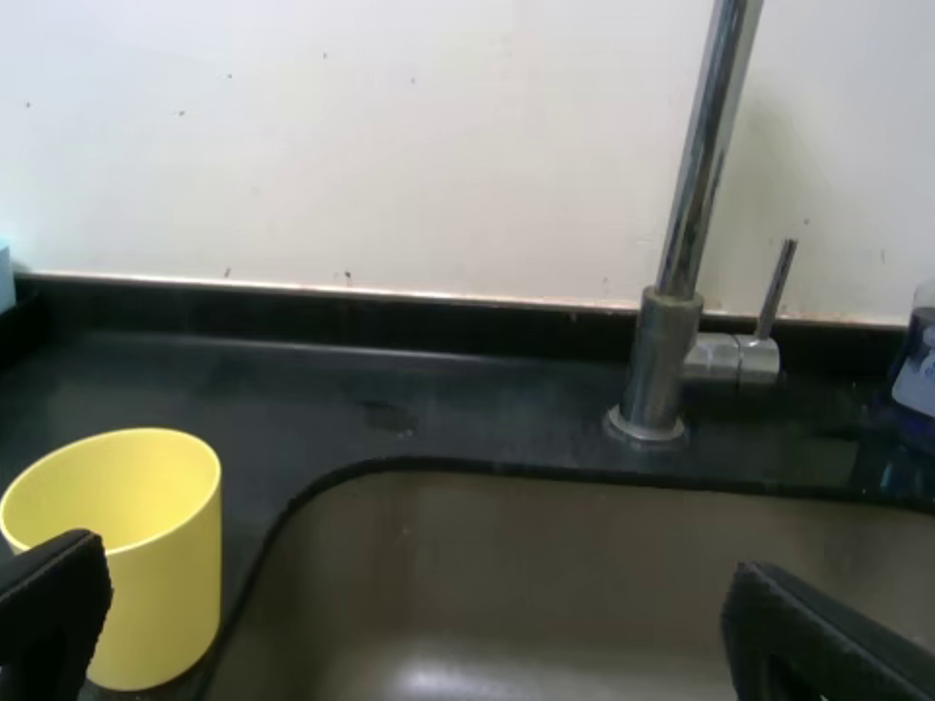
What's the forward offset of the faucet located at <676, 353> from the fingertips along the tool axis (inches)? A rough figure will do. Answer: About 11 in
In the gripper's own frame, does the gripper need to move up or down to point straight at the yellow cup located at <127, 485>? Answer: Down
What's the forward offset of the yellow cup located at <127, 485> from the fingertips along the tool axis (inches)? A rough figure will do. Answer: About 6 in
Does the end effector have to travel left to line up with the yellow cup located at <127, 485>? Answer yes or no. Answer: Yes
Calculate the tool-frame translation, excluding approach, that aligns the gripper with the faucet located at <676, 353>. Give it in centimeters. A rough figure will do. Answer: Right by 16 cm, down by 12 cm
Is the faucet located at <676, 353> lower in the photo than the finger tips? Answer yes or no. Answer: No
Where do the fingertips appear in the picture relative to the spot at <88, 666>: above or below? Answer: Above
